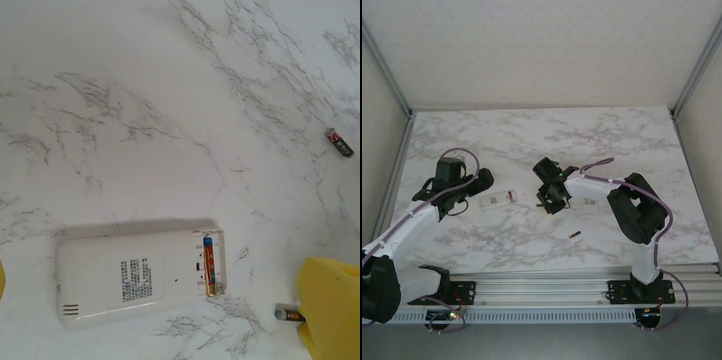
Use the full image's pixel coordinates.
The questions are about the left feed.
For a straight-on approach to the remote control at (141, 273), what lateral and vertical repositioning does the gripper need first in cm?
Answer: Left 0.7 centimeters, down 7.5 centimeters
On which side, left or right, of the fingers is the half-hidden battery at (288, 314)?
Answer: Right
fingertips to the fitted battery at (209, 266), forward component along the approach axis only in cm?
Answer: Approx. 9.0 centimeters
